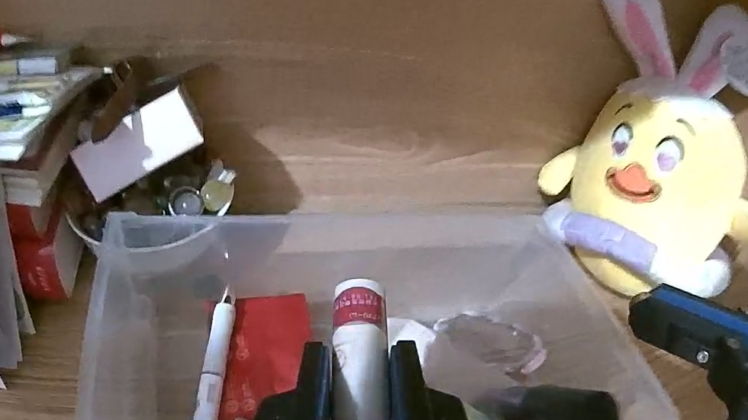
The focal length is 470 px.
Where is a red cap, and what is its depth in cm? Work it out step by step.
Position in the image: (360, 307)
Opposite edges: (332, 304), (383, 303)
Span in pixels = √((383 - 332)² + (304 - 303)²) = 51 px
Physical span ≈ 1.4 cm
Distance from the camera = focal length × physical span / span in pixels = 470 × 1.4 / 51 = 12.9 cm
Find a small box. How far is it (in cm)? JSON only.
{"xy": [139, 145], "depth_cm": 23.0}
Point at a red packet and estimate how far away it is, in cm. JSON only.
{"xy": [265, 355], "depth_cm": 22.9}
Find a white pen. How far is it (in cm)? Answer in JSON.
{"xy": [215, 363], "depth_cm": 21.1}
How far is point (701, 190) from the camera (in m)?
0.276
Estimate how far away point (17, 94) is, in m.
0.166
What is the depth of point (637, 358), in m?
0.206
